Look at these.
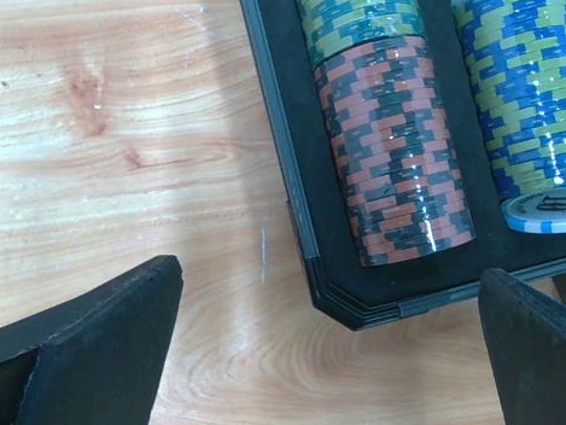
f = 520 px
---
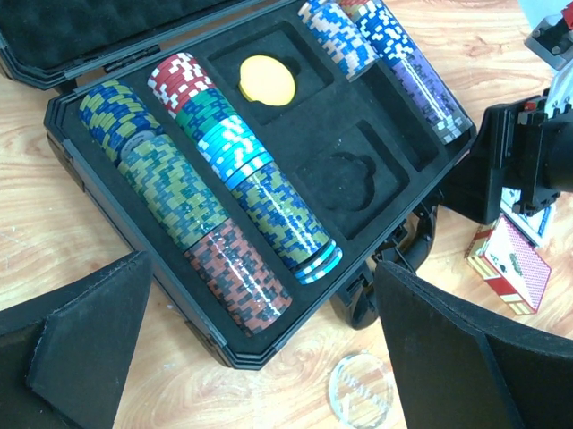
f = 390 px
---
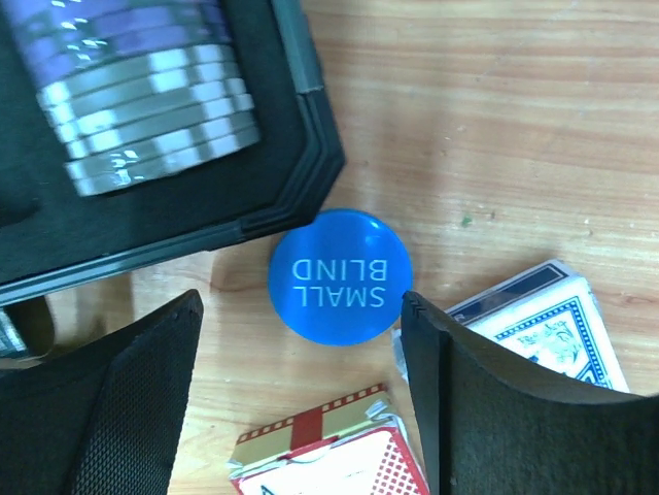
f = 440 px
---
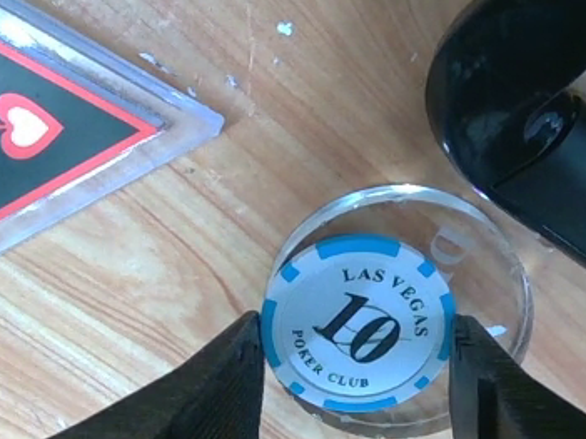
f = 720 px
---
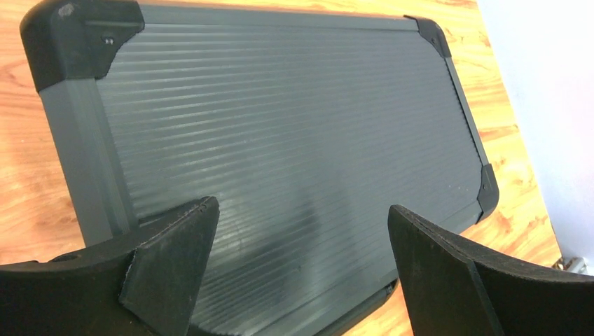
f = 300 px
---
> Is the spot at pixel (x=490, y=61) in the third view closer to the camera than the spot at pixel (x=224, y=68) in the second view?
yes
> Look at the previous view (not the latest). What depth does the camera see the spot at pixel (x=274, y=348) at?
140 millimetres
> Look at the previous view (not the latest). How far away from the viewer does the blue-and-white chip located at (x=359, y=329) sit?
137 millimetres
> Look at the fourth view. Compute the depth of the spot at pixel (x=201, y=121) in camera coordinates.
135 millimetres
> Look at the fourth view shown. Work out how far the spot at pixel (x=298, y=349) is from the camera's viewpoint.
140 millimetres
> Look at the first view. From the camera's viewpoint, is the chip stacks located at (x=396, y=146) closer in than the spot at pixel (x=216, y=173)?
yes
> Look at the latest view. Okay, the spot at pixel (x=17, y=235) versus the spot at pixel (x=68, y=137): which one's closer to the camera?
the spot at pixel (x=68, y=137)
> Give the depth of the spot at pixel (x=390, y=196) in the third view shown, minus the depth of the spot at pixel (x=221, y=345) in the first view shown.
-67 millimetres
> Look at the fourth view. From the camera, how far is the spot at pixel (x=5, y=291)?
159 millimetres
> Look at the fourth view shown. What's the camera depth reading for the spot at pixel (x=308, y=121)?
143 millimetres
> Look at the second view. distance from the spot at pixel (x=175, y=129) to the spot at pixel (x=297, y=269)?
124 millimetres
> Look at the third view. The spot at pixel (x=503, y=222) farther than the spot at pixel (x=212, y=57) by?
73 millimetres
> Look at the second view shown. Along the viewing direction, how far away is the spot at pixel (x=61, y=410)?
82 millimetres
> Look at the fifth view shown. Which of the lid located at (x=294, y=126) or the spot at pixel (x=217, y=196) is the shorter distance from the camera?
the spot at pixel (x=217, y=196)
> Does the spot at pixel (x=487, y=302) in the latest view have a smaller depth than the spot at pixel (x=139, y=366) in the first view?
yes
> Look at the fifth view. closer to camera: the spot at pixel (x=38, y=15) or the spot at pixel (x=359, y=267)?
the spot at pixel (x=38, y=15)
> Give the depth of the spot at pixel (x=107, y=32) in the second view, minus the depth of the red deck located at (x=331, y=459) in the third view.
92 millimetres
